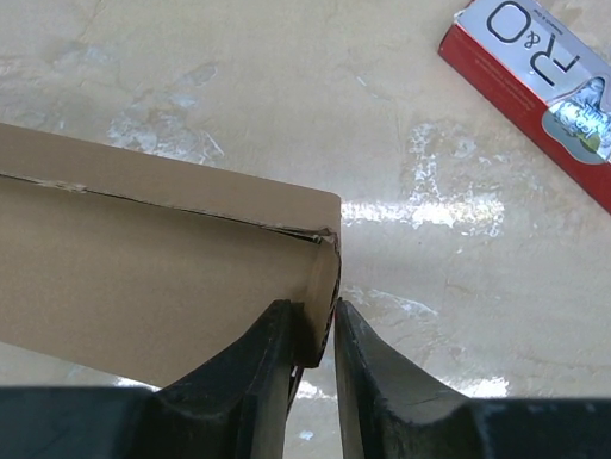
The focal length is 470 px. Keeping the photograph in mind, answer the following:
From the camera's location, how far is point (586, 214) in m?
0.328

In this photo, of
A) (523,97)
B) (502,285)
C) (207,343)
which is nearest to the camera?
(207,343)

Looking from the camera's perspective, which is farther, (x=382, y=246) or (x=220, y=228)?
(x=382, y=246)

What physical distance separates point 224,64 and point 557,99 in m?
0.226

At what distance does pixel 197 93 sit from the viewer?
34.4cm

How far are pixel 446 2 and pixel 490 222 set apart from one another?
16.2 cm

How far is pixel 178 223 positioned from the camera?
156 millimetres

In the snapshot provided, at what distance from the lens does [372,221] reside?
13.09 inches

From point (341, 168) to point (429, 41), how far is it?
0.112 metres

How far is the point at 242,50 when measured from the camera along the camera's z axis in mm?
346

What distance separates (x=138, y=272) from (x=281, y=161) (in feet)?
0.645

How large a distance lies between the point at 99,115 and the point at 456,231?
0.888 feet

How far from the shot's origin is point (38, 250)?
159 mm

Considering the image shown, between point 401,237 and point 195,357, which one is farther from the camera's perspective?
point 401,237

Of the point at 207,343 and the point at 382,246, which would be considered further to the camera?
the point at 382,246

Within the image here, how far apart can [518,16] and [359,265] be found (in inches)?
7.49

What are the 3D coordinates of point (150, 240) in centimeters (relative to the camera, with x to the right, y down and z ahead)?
(-5.1, 0.4, 15.6)

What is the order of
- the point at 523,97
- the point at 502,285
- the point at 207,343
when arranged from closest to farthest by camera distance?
1. the point at 207,343
2. the point at 523,97
3. the point at 502,285

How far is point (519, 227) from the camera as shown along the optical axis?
12.93 inches

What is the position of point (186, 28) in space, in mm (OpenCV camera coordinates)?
(-87, -146, 349)

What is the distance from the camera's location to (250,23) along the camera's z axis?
0.347 metres

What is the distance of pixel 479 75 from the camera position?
12.67 inches

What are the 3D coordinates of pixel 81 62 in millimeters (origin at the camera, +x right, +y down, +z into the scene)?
(-164, -122, 349)
